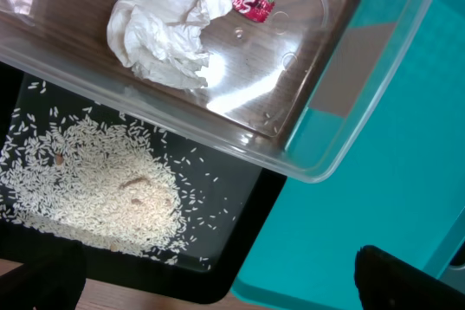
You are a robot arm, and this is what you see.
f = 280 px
(1) Distance of the teal tray @ (403, 199) from the lens? Report lengths in m. Digits only.
Solution: 0.362
(2) What's the left-right separation from the fingertips to the teal tray @ (403, 199)? Report lengths in m.
Solution: 0.235 right
